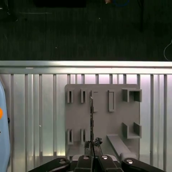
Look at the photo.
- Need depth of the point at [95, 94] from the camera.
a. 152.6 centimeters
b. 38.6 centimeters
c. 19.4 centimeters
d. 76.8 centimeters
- b
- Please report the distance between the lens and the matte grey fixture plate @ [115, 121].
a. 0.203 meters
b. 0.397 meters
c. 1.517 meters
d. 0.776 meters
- b
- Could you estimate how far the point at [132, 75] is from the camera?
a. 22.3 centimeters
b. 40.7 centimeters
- b
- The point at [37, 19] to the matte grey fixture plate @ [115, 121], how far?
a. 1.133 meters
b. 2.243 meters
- a
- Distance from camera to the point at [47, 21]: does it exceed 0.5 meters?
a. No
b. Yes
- b
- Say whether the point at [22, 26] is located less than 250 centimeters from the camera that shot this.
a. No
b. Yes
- b
